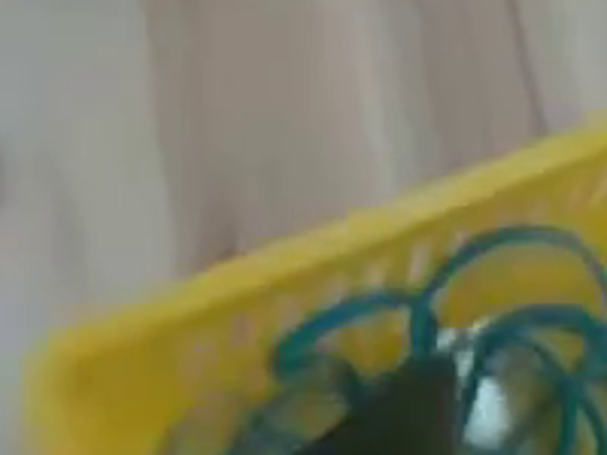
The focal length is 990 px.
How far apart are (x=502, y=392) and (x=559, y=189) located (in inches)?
1.95

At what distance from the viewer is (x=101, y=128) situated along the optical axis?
19.6 centimetres

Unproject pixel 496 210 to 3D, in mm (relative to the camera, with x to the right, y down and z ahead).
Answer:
(29, -2, 144)

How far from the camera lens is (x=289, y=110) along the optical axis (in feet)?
0.656

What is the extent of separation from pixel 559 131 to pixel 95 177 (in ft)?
0.305

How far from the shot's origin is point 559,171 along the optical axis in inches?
5.64

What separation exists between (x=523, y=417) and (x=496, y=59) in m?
0.076

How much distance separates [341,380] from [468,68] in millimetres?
72

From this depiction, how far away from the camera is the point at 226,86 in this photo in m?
0.200

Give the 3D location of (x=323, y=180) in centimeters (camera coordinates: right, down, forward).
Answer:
(0.5, -0.9, 19.7)

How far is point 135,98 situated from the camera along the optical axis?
0.198 m

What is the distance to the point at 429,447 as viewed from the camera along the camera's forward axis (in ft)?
0.273

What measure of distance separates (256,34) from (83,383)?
0.097 metres

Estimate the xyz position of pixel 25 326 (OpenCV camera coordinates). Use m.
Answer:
(-0.048, 0.017, 0.186)

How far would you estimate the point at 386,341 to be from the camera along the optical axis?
0.582 feet

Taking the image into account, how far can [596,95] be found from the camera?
20.6 centimetres

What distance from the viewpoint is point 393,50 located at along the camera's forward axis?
0.674 feet

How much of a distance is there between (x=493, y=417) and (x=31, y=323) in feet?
0.277
